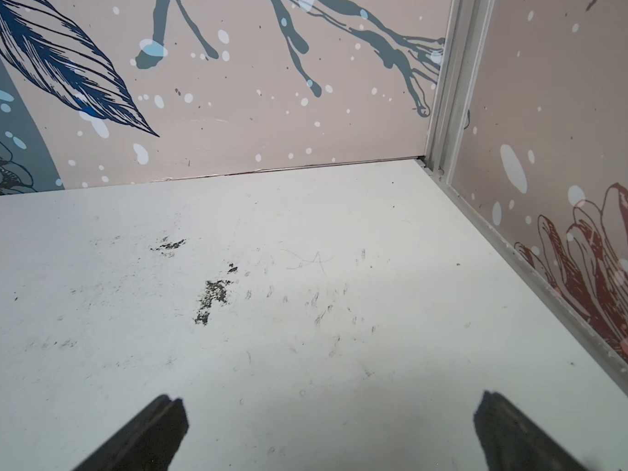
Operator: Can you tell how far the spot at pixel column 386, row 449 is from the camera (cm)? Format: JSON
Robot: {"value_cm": 18.3}
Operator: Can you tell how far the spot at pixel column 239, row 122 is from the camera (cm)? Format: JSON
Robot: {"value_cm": 45.0}
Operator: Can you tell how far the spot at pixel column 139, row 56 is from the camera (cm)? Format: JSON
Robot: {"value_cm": 39.3}
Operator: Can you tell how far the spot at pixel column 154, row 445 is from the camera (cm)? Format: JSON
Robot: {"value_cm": 8.4}
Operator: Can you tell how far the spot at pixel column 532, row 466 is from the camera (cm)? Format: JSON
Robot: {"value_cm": 6.9}
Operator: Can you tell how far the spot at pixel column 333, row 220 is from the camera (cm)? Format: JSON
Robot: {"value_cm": 36.0}
